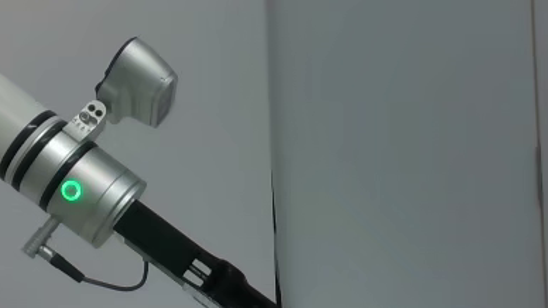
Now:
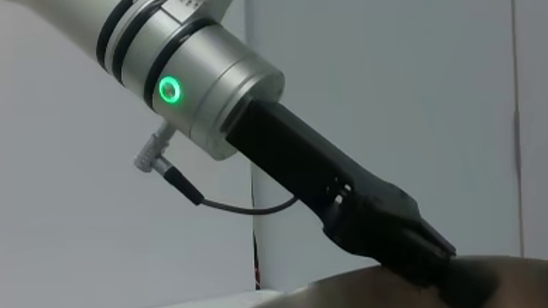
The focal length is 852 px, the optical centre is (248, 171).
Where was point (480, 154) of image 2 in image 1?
[502, 188]
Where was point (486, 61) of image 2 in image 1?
[507, 95]
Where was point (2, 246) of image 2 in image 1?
[27, 277]
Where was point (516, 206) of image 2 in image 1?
[539, 240]
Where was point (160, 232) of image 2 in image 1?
hidden
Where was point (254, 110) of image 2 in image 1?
moved
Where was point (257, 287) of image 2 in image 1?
hidden
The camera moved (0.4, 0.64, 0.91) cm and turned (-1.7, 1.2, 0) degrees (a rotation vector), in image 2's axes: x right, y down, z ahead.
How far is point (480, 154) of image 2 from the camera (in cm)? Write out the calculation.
Match in image 1: (502, 188)
Lens distortion: small
Without the rotation = (502, 188) rotated by (1.7, -1.2, 0) degrees = (483, 163)
Disparity in y = 163 - 154 = 9 px, too small to triangulate
Estimated depth ≈ 71.9 cm
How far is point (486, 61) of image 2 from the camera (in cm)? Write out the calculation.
Match in image 1: (507, 95)
Lens distortion: small
Without the rotation = (507, 95) rotated by (1.7, -1.2, 0) degrees = (488, 70)
Disparity in y = 70 - 61 = 9 px, too small to triangulate
Estimated depth ≈ 70.5 cm
